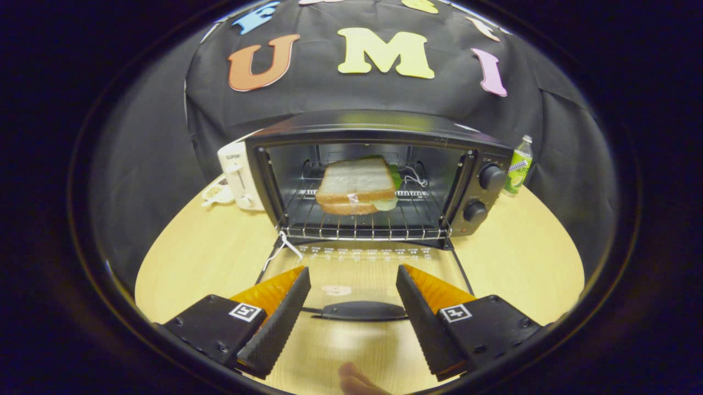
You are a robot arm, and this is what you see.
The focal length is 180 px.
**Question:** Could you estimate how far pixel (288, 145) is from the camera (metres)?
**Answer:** Its depth is about 0.163 m.

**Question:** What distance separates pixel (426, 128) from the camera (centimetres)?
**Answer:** Its depth is about 16.6 cm.

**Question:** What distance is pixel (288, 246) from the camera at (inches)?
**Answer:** Somewhere near 9.6 in.

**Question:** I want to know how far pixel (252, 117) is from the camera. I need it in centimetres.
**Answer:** Roughly 50.9 cm from the viewpoint.

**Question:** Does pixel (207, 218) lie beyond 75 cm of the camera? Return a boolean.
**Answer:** False

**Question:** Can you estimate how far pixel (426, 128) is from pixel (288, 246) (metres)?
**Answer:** 0.250 m

